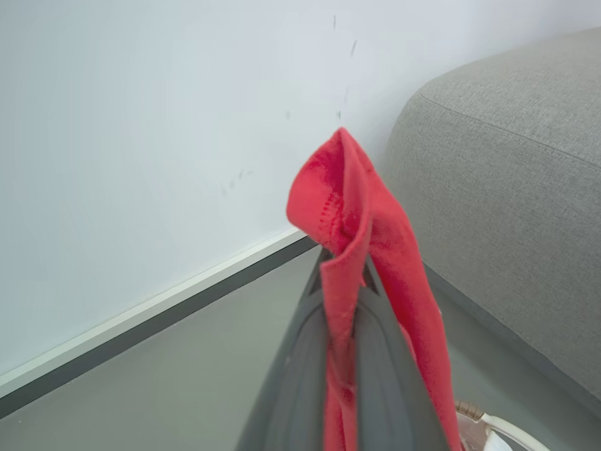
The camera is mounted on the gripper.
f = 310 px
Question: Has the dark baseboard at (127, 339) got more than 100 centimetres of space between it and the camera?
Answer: No.

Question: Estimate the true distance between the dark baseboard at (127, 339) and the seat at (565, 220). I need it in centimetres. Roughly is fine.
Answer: Approx. 59 centimetres.

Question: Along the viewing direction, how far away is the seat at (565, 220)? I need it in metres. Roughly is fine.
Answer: Approx. 0.25 metres.

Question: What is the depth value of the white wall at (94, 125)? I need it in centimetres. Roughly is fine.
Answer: Approx. 33 centimetres.

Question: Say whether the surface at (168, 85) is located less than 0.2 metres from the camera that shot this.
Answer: No.

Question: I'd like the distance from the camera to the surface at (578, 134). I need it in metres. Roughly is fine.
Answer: Approx. 0.25 metres.

